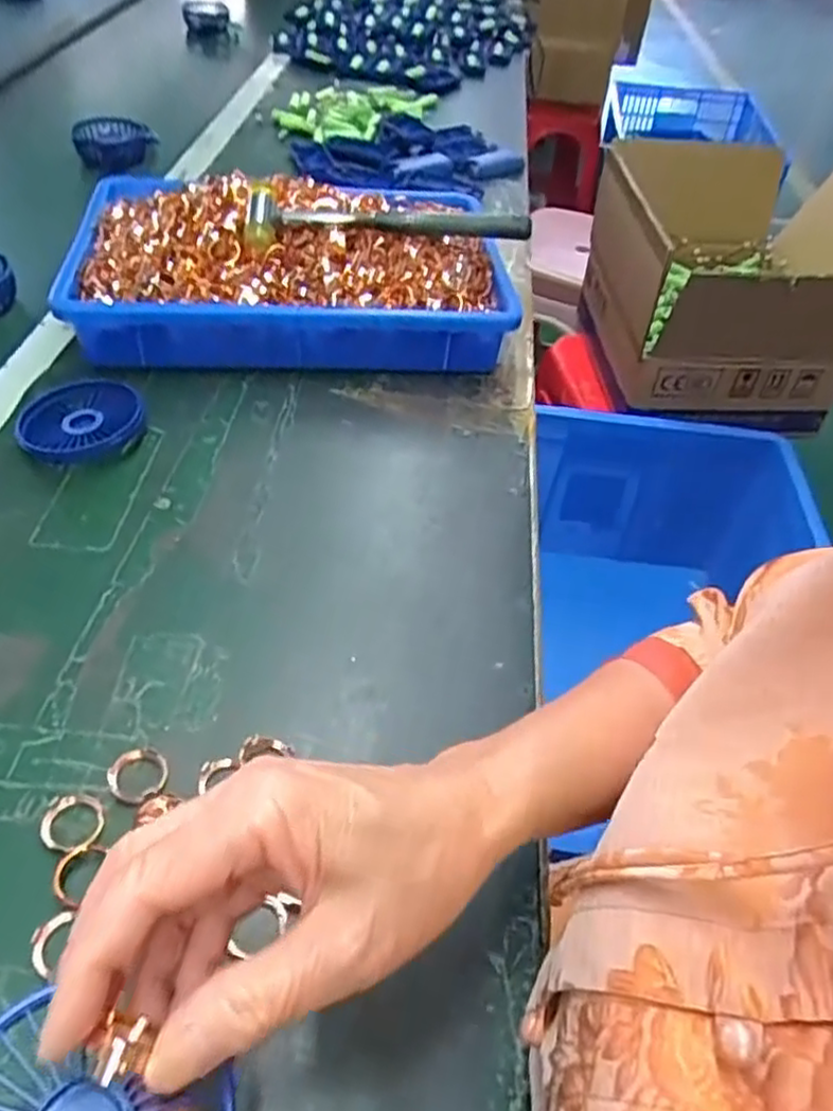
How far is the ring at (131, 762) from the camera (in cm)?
36.8
